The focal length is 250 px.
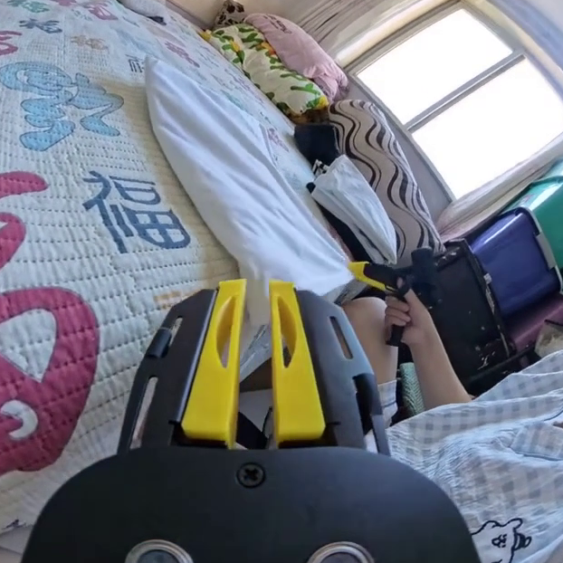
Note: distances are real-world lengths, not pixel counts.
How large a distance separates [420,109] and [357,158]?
113.1 centimetres

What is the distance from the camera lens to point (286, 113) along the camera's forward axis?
1342mm

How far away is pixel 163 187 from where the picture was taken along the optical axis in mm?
227

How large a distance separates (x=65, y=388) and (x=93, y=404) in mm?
19

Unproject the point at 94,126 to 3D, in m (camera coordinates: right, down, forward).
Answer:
(-0.192, -0.163, 0.189)

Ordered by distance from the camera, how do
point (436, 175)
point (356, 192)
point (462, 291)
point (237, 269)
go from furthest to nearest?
point (436, 175) → point (462, 291) → point (356, 192) → point (237, 269)

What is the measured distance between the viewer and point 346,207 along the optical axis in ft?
2.094

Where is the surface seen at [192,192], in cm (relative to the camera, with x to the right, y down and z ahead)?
(-9.1, -9.2, 24.2)

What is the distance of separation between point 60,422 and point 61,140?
0.225m

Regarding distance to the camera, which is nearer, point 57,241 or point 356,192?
point 57,241

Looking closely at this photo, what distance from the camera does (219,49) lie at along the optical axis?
1.101 metres

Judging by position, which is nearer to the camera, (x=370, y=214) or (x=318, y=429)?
(x=318, y=429)

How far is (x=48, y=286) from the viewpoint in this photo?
99 millimetres

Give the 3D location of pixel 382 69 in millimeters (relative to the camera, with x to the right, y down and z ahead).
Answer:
(952, -1871, 1705)

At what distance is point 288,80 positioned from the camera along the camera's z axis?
127.0cm

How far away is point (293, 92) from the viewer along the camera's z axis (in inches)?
50.16

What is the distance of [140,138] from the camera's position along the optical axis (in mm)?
237

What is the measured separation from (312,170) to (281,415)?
0.918 metres

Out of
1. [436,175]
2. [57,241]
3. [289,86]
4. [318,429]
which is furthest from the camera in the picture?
[436,175]

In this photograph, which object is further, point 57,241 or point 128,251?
point 128,251

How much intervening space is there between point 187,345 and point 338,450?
58 millimetres

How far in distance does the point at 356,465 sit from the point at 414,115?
2.388 m

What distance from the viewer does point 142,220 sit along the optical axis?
0.183 m
